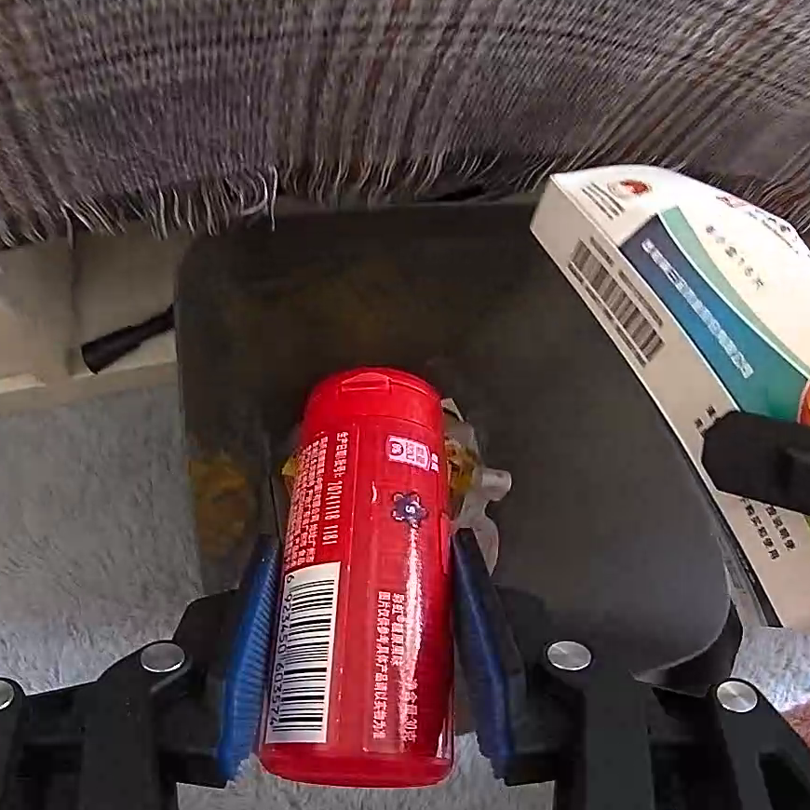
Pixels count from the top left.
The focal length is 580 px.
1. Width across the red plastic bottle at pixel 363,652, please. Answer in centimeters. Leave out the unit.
3.1
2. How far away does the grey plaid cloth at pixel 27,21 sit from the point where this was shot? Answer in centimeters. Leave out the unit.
9.1
